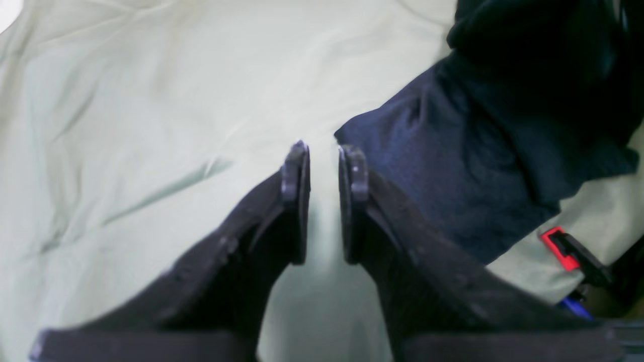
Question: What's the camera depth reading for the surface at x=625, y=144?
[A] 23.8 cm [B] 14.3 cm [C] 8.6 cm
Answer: [A] 23.8 cm

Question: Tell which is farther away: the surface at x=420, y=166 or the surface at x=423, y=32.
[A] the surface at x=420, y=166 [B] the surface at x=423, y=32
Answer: [B] the surface at x=423, y=32

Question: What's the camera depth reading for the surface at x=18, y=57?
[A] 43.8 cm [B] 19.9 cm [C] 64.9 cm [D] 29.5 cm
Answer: [D] 29.5 cm

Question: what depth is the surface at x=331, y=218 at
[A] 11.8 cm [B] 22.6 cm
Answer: [B] 22.6 cm

